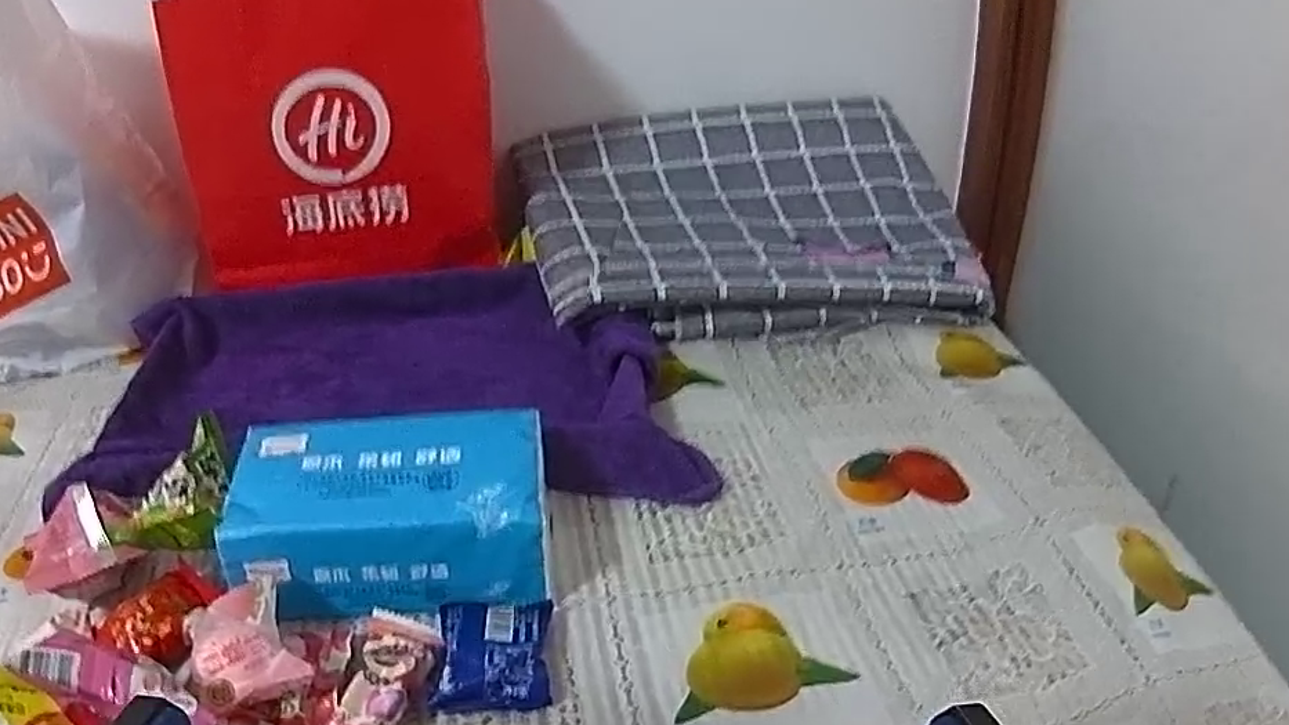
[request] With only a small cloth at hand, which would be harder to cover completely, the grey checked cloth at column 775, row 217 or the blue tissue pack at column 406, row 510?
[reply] the grey checked cloth
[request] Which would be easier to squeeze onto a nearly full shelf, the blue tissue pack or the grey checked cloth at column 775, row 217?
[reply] the blue tissue pack
